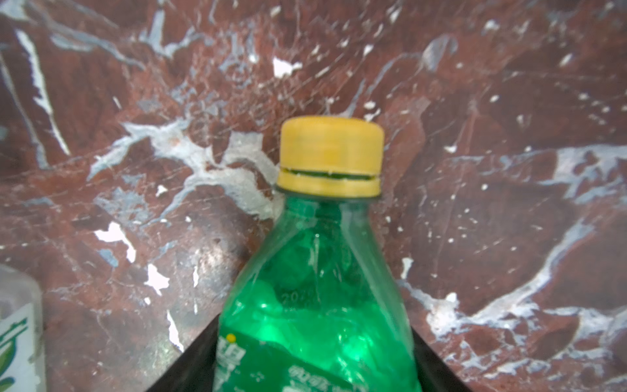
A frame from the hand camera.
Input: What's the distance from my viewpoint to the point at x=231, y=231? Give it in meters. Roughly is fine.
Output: 0.09 m
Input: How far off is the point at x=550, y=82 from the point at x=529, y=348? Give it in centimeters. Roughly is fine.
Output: 12 cm
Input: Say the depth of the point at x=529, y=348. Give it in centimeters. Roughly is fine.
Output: 12 cm
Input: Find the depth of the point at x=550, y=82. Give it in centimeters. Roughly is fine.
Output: 8 cm
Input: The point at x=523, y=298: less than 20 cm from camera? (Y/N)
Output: Y
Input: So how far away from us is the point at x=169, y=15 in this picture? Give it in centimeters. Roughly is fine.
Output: 7 cm
